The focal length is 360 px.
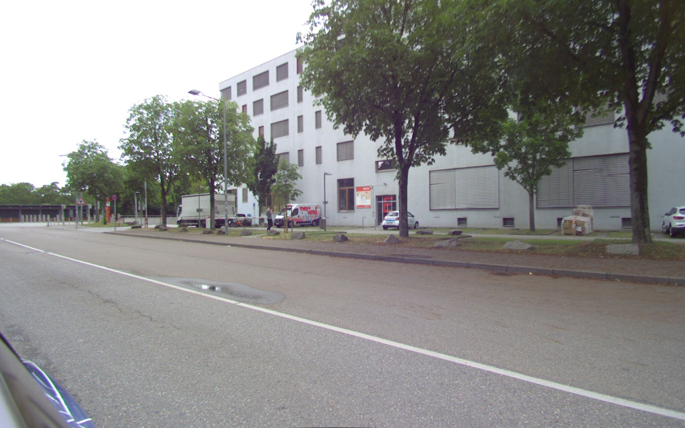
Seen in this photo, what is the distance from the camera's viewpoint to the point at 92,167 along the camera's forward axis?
40.7 m

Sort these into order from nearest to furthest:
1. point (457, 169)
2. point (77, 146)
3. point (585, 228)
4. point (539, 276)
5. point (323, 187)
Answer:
point (539, 276)
point (585, 228)
point (457, 169)
point (323, 187)
point (77, 146)

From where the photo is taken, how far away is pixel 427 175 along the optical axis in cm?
3151

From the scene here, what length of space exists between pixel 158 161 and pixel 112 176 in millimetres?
14006

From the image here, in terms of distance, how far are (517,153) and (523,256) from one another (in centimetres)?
1372

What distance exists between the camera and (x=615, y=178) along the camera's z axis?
23.2 meters

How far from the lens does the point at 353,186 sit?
40659mm

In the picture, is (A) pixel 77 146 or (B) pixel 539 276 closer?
(B) pixel 539 276

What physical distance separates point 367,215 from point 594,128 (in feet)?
63.5

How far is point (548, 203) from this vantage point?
2560 centimetres

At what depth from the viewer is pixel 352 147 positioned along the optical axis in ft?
121

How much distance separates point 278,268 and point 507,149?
19.9 metres

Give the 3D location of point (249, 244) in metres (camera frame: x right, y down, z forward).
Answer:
(-4.13, 1.44, 16.75)

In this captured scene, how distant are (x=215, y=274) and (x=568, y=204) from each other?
24837mm

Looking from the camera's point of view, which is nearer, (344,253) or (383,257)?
(383,257)

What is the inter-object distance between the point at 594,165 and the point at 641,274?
20.5 m

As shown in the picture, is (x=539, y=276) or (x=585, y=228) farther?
(x=585, y=228)

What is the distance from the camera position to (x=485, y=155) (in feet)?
93.1

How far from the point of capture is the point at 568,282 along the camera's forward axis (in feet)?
24.2

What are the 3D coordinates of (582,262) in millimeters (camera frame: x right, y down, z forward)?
(6090, 1207, 8846)

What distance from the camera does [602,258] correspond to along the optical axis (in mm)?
9462

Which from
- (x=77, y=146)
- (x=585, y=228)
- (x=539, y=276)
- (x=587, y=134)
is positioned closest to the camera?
(x=539, y=276)

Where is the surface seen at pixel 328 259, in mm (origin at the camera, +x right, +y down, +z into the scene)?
(-297, 1502, 11880)
